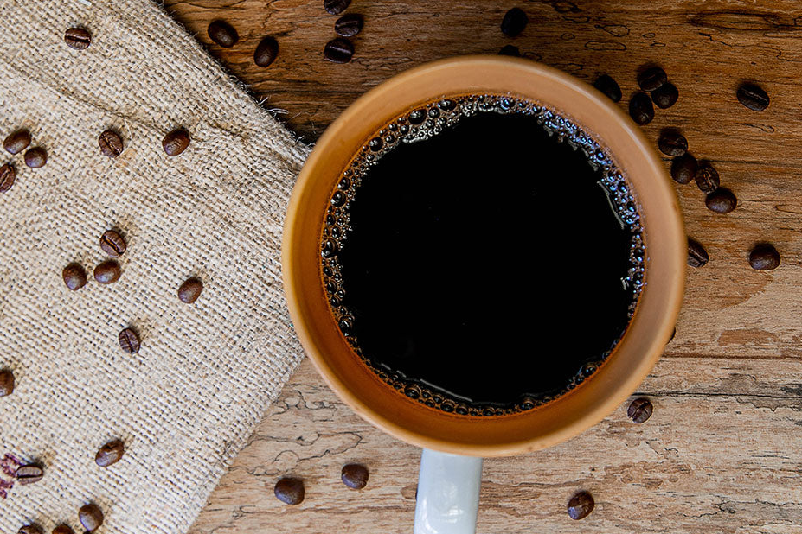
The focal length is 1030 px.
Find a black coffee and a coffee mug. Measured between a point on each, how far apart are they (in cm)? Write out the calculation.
Black coffee: at (482, 255), depth ≈ 26.7 cm
Coffee mug: at (464, 430), depth ≈ 25.3 cm
Offset across the image ≈ 4.3 cm
Depth offset = 26.7 - 25.3 = 1.4 cm
Distance = sqrt(offset across the image^2 + depth offset^2) = sqrt(4.3^2 + 1.4^2) = 4.5 cm
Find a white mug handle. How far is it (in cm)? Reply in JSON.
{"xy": [446, 502], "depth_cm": 25.5}
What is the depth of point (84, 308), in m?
0.30
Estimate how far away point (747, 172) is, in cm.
29.8
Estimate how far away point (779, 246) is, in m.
0.30
